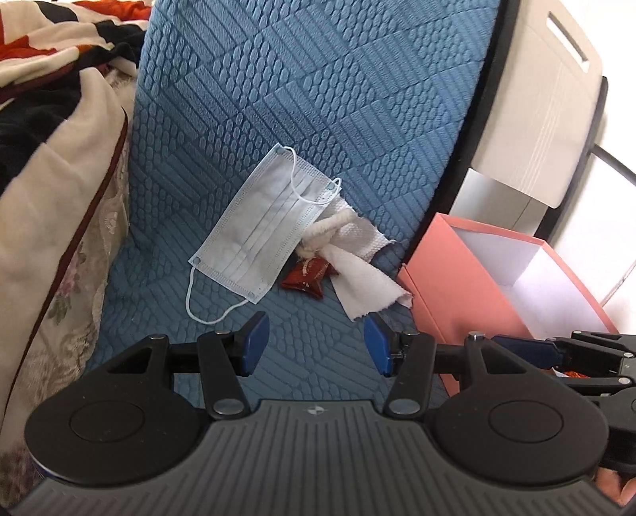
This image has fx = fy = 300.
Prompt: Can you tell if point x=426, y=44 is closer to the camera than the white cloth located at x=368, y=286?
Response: Yes

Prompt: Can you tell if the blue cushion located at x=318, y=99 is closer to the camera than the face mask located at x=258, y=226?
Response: Yes

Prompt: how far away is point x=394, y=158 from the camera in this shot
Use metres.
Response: 0.295

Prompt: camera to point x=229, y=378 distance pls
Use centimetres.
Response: 7.1

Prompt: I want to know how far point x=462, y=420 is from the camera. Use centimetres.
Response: 5.1

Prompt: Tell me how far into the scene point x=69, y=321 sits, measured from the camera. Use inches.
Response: 5.6

